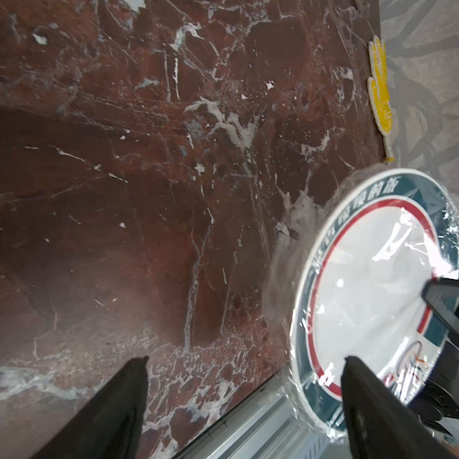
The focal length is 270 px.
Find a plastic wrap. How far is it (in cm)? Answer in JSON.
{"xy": [374, 245], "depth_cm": 19.5}
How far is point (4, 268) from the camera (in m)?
0.145
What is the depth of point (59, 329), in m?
0.162
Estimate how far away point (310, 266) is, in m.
0.148
